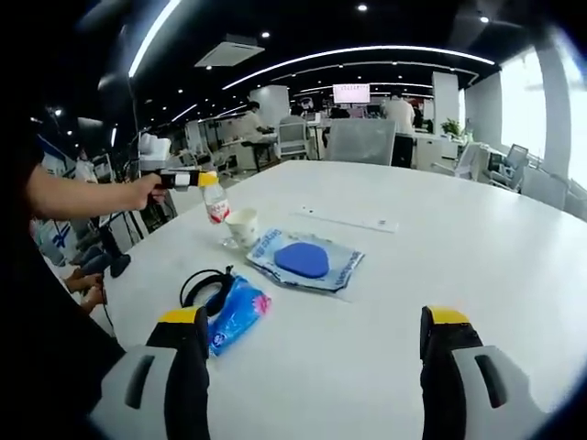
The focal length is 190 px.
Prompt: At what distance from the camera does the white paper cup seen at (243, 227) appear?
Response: around 38.1 cm

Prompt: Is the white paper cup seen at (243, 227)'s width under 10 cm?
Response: yes

